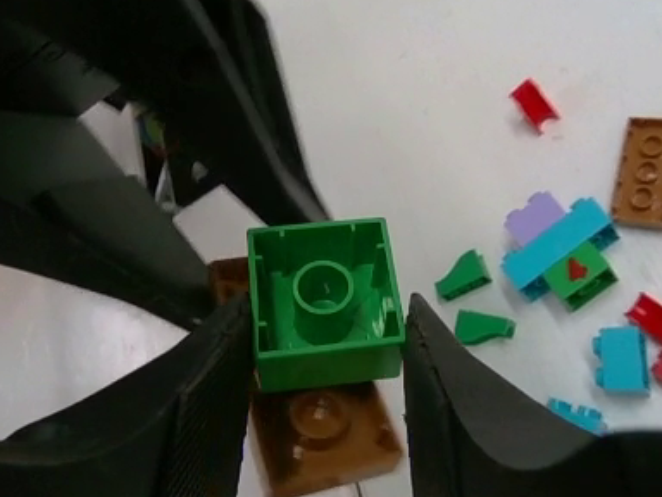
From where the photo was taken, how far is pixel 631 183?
1.252 feet

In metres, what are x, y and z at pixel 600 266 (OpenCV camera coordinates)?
(0.144, 0.010, 0.354)

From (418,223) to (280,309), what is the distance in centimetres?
31.5

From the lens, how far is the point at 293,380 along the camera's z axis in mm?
144

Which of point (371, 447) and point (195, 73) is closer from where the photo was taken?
point (195, 73)

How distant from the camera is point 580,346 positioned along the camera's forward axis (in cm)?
37.8

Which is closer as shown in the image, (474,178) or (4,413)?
(474,178)

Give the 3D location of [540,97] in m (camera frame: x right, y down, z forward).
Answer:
(0.131, -0.094, 0.413)

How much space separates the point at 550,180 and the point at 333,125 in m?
0.178

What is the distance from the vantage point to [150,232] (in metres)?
0.177

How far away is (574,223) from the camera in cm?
36.7

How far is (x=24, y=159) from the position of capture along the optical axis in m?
0.150

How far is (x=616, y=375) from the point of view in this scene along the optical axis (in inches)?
13.20

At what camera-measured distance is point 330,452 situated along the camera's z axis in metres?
0.149

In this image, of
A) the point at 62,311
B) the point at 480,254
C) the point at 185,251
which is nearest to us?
the point at 185,251

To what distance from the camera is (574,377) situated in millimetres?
374

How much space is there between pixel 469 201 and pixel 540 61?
10.6 centimetres

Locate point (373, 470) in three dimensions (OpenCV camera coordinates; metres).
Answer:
(0.010, 0.049, 0.151)

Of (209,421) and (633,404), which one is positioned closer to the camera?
(209,421)

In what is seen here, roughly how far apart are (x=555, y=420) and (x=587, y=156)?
1.184 feet

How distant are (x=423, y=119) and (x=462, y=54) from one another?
0.055 m

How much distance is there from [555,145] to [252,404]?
1.082ft

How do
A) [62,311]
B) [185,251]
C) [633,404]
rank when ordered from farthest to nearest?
[62,311], [633,404], [185,251]
